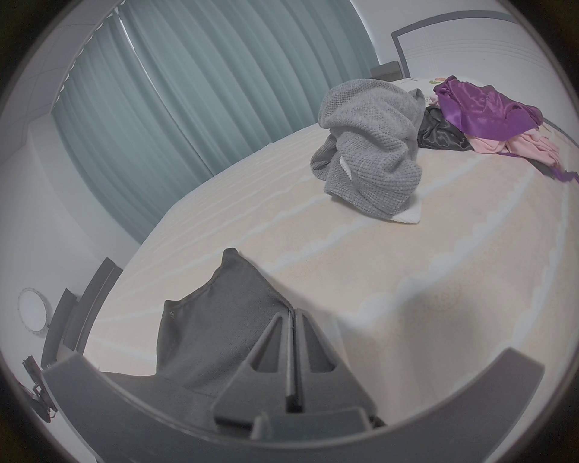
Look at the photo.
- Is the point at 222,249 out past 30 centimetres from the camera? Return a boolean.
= False
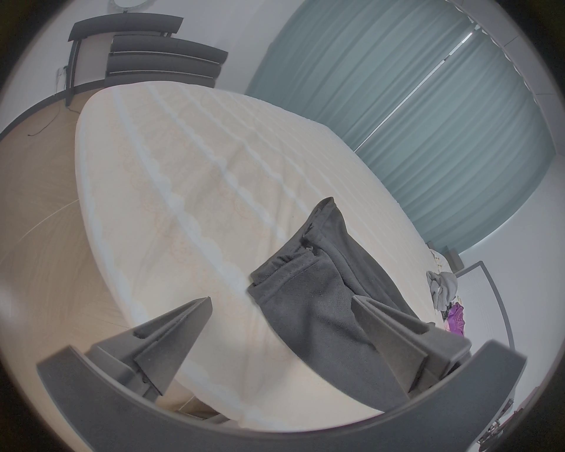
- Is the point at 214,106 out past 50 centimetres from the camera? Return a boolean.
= False
